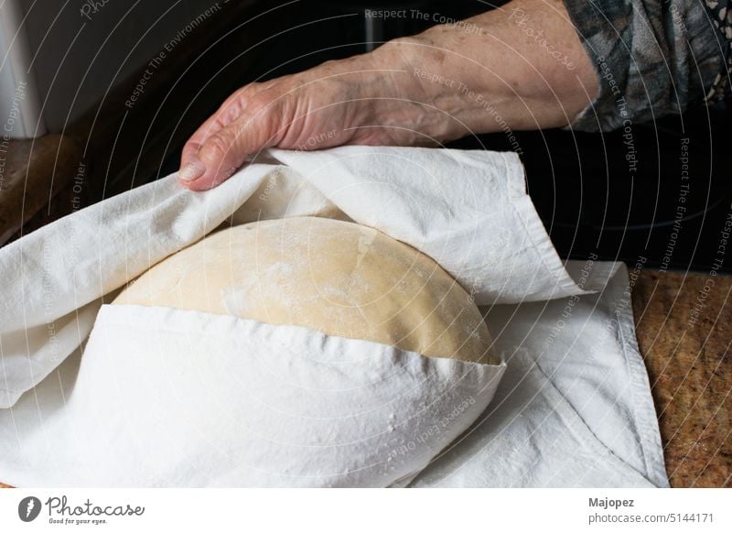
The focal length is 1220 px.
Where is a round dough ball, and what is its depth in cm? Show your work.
Position in the image: (322, 286)
Edge pixels: (138, 277), (479, 313)
Span in the image = sqrt((479 - 138)^2 + (313 - 277)^2) = 343 px
Real span ≈ 23.5 cm
Distance = focal length * real span / span in the image = 1220 * 23.5 / 343 = 83.6 cm
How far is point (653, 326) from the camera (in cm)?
104.1
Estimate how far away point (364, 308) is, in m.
0.820
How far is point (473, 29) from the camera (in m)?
1.025
